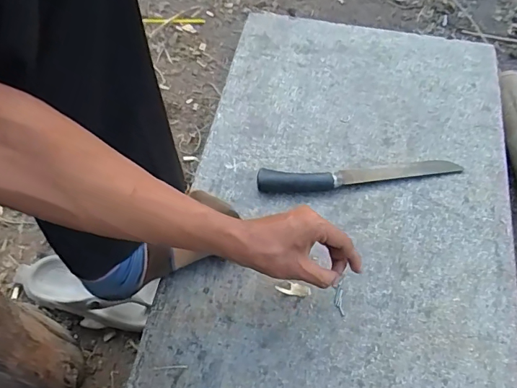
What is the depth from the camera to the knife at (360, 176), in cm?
63.5
